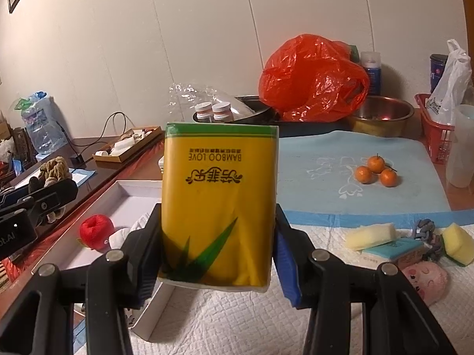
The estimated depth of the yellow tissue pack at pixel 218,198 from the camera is 98 mm.
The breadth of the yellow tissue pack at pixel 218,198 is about 48 mm.
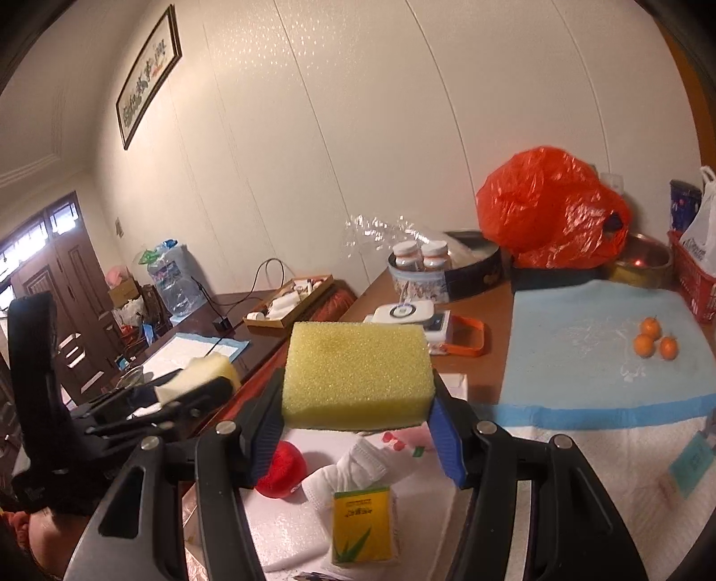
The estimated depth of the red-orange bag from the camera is 368 mm.
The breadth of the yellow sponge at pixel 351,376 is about 57 mm.
